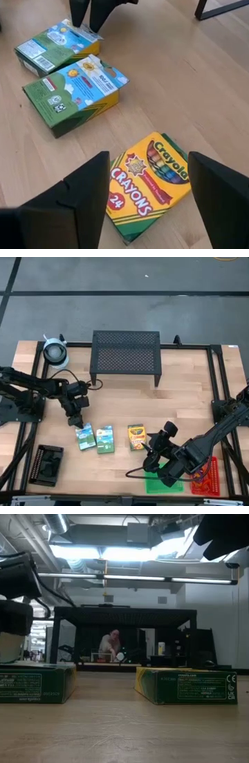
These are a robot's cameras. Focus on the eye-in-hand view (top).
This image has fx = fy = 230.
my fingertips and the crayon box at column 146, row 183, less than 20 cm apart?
Yes.
